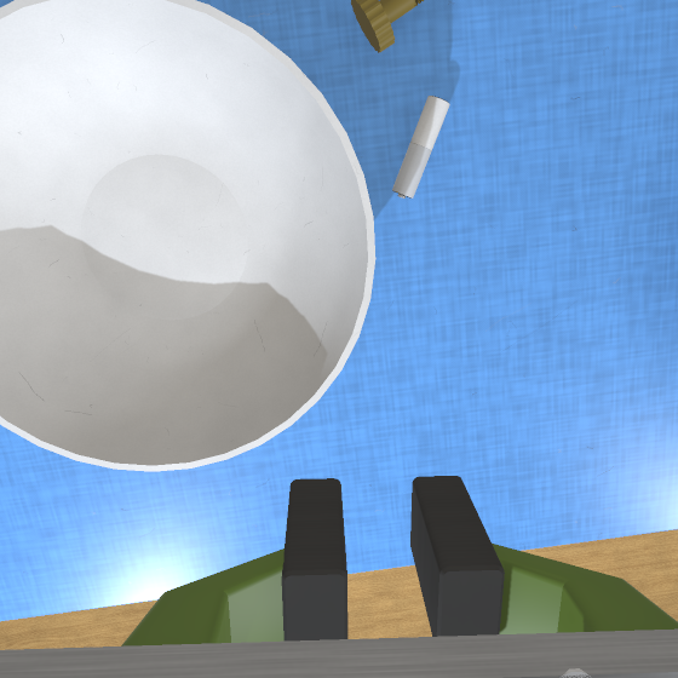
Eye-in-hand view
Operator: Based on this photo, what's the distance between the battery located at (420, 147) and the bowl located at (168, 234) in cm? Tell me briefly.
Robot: Close to 12.2 cm.
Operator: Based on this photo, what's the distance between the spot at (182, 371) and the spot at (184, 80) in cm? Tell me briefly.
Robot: Close to 13.0 cm.
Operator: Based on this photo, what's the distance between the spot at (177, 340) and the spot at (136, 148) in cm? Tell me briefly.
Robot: Close to 9.0 cm.
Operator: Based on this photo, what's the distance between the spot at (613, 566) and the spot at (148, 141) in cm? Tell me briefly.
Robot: Close to 139.6 cm.
